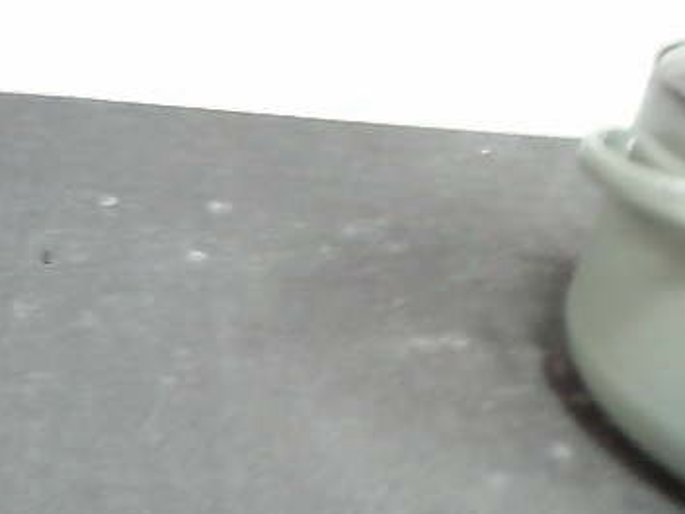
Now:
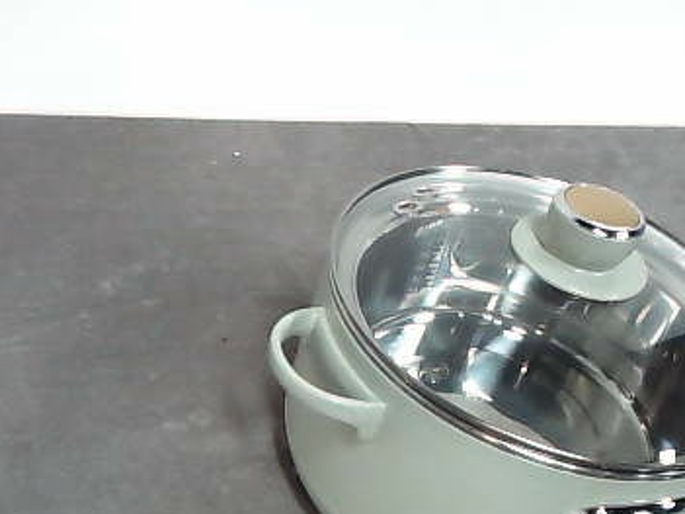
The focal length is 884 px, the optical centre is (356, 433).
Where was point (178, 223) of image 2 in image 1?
[426, 194]
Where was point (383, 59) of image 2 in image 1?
[644, 73]
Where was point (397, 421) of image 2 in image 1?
out of view
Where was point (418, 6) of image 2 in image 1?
out of view
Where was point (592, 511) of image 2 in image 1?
out of view
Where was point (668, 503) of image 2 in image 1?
out of view
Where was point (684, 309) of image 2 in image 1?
out of view
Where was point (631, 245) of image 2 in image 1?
out of view
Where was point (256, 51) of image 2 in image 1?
[510, 58]
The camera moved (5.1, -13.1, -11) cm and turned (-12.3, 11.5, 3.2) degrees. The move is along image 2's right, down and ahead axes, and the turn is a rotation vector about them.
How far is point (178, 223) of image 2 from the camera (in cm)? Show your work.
In image 1: (426, 194)
Lens distortion: small
With the camera's turn undone = (426, 194) rotated by (12.3, -11.5, -3.2) degrees = (225, -27)
Parallax in y = -27 - 223 = -250 px
Pixels from centre = -27 - 433 = -460 px
Depth = (focal length * move down - pixels from centre * move ahead) / parallax = (884 * (-13.1) - (-460) * (-11)) / (-250) = (-11580.4 - 5060) / (-250) = -16640.4 / (-250) = 66.6 cm
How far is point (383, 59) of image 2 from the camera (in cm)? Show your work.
In image 1: (644, 73)
Lens distortion: small
With the camera's turn undone = (644, 73) rotated by (12.3, -11.5, -3.2) degrees = (452, -163)
Parallax in y = -163 - 59 = -222 px
Pixels from centre = -163 - 433 = -596 px
Depth = (focal length * move down - pixels from centre * move ahead) / parallax = (884 * (-13.1) - (-596) * (-11)) / (-222) = (-11580.4 - 6556) / (-222) = -18136.4 / (-222) = 81.7 cm
